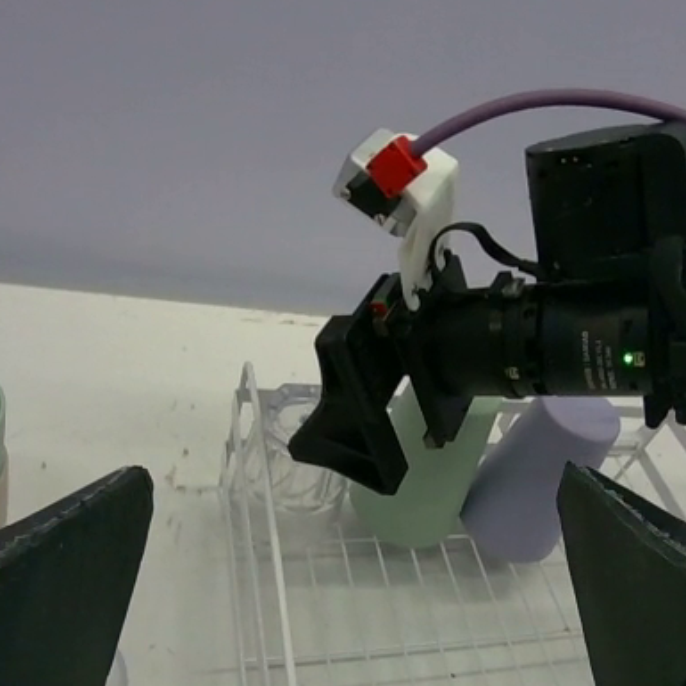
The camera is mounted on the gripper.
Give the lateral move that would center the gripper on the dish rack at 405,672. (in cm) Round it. right: 2 centimetres
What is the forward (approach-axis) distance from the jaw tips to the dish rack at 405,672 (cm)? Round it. 10 centimetres
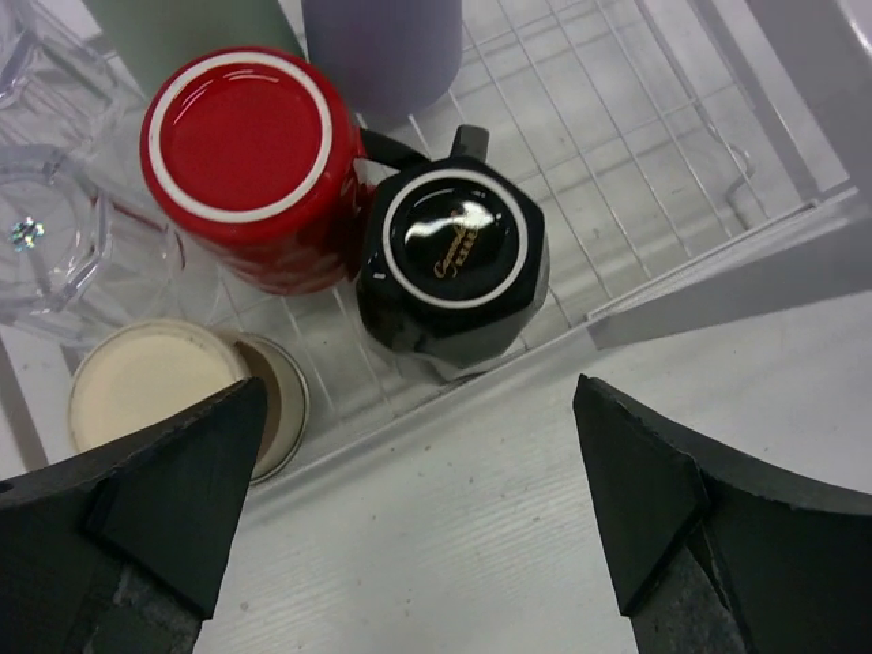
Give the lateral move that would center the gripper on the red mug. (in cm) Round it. left: 6 centimetres
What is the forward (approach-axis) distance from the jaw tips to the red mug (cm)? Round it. 10 centimetres
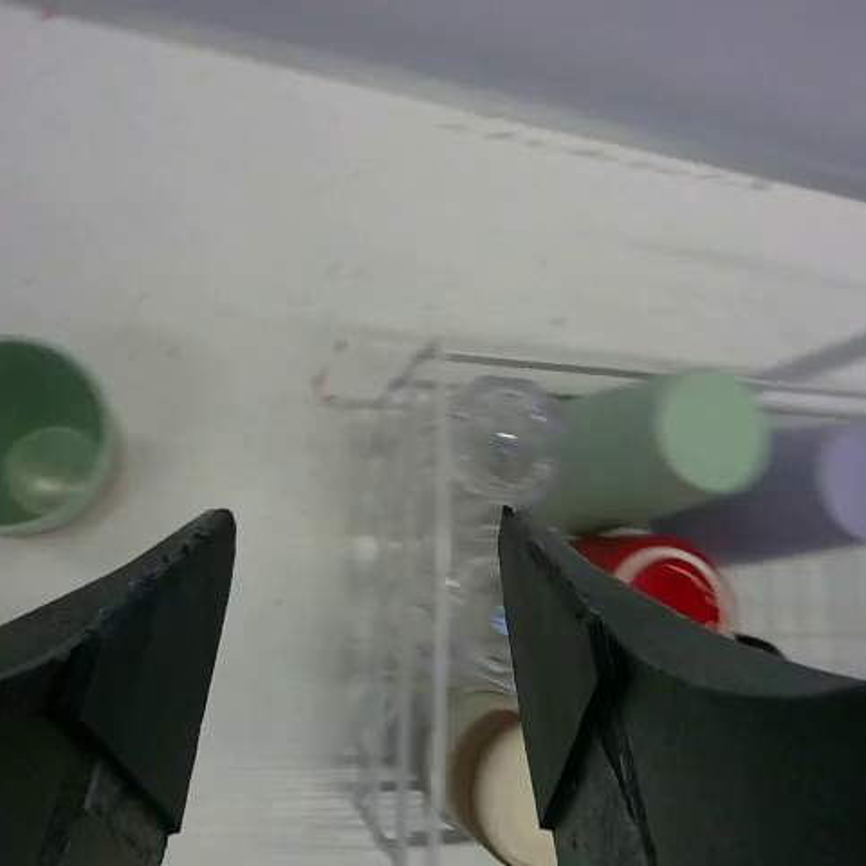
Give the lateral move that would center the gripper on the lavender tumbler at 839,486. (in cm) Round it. right: 22 centimetres
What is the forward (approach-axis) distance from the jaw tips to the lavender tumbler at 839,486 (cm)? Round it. 13 centimetres
